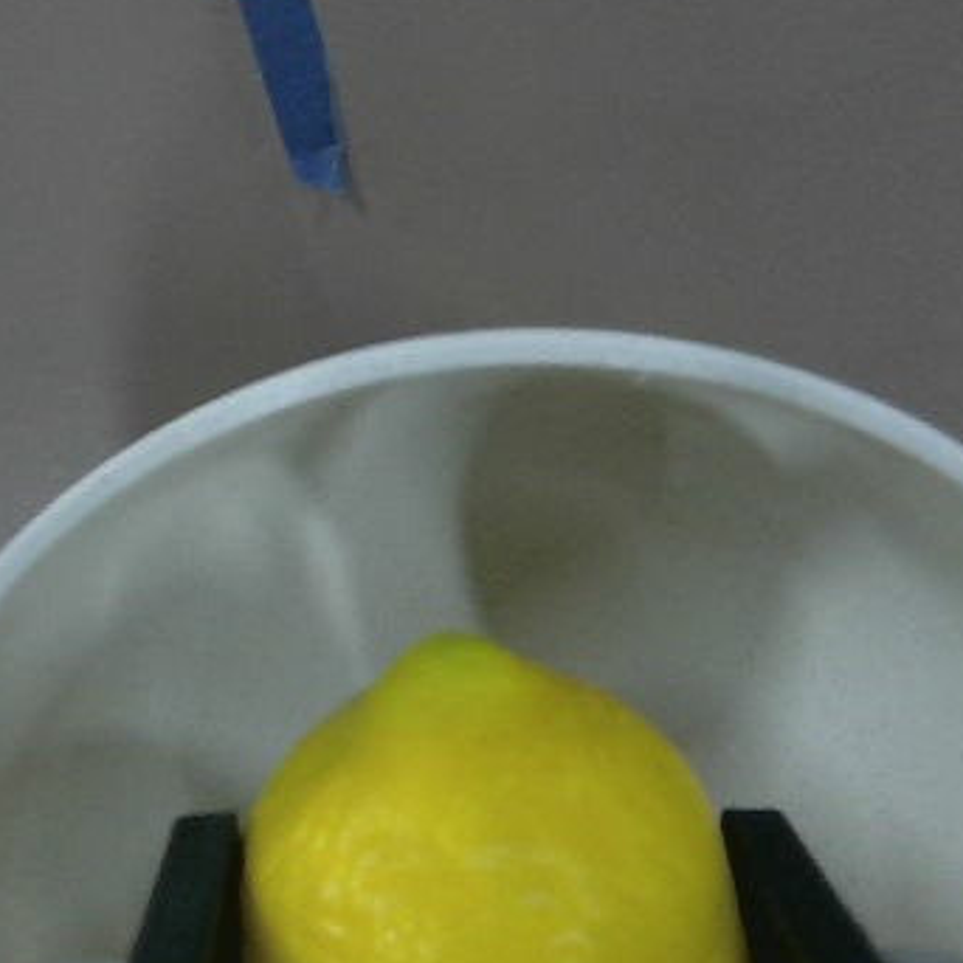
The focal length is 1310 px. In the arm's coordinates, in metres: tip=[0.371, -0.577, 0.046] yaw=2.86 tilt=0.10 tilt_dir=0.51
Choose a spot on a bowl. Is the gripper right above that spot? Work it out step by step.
Bowl: at (877, 646)
Going straight down, the gripper lands at: (476, 710)
Error right in the picture ≈ 0.060 m
Error up in the picture ≈ 0.013 m
Picture right, in the arm's axes = (cos(yaw), sin(yaw)) = (cos(2.86), sin(2.86)) = (-0.961, 0.278)
Picture up, in the arm's axes = (-sin(yaw), cos(yaw)) = (-0.278, -0.961)
Move = error right × picture right + error up × picture up = 0.060 × (-0.961, 0.278) + 0.013 × (-0.278, -0.961) = (-0.061, 0.004) m
Target = tip + move = (0.371, -0.577) + (-0.061, 0.004) = (0.310, -0.573) m
Distance to move = √((-0.061)² + 0.004²) = 0.061 m
Lined up (within 0.02 m)? 0.061 ≥ 0.02, so no
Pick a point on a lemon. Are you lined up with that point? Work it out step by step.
Lemon: at (491, 899)
Going straight down, the gripper lands at: (476, 710)
Error right in the picture ≈ 0.001 m
Error up in the picture ≈ 0.017 m, ignoring height (the point only appears below the landing spot because of the viewpoint)
Picture right, in the arm's axes = (cos(yaw), sin(yaw)) = (cos(2.86), sin(2.86)) = (-0.961, 0.278)
Picture up, in the arm's axes = (-sin(yaw), cos(yaw)) = (-0.278, -0.961)
Move = error right × picture right + error up × picture up = 0.001 × (-0.961, 0.278) + 0.017 × (-0.278, -0.961) = (-0.006, -0.016) m
Target = tip + move = (0.371, -0.577) + (-0.006, -0.016) = (0.365, -0.593) m
Distance to move = √((-0.006)² + (-0.016)²) = 0.017 m
Lined up (within 0.02 m)? 0.017 < 0.02, so yes
